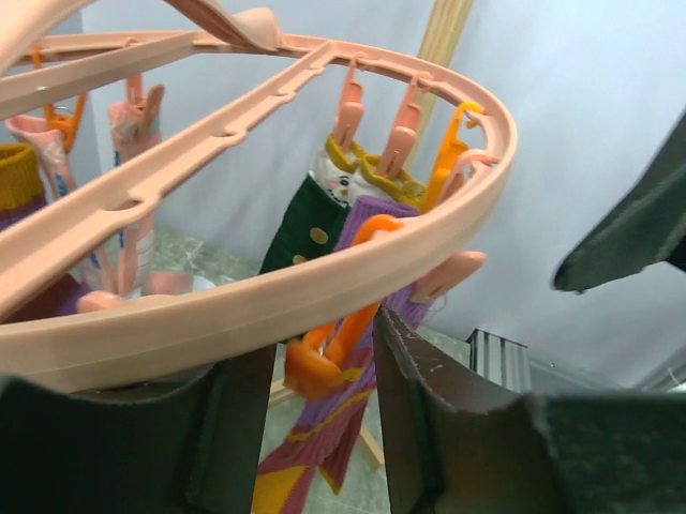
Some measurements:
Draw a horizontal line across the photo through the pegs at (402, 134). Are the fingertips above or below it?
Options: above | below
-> below
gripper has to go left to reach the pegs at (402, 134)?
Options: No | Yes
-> No
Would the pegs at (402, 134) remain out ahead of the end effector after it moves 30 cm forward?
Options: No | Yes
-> No
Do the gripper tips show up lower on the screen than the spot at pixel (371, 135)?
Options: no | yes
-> yes
